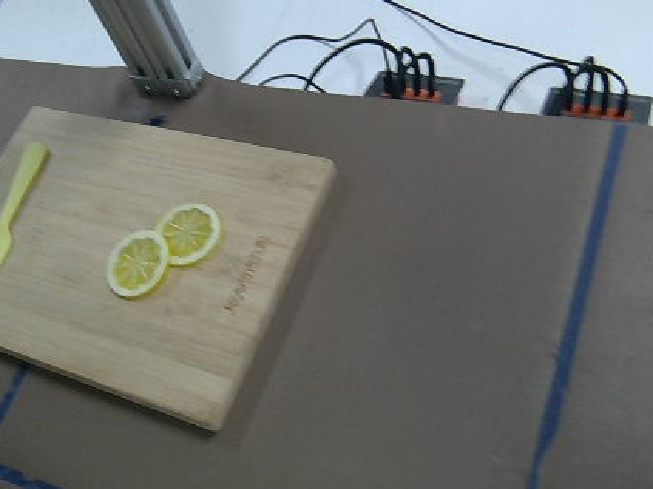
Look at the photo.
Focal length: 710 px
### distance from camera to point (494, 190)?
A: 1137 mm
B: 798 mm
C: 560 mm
C

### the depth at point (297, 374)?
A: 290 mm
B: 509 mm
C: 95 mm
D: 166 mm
B

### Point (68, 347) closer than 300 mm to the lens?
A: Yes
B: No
B

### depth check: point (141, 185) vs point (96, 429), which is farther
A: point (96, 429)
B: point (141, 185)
B

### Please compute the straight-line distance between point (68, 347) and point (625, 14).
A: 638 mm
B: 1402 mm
A

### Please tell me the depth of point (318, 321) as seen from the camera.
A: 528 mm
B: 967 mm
A

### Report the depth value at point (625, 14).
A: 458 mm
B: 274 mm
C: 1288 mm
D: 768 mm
D

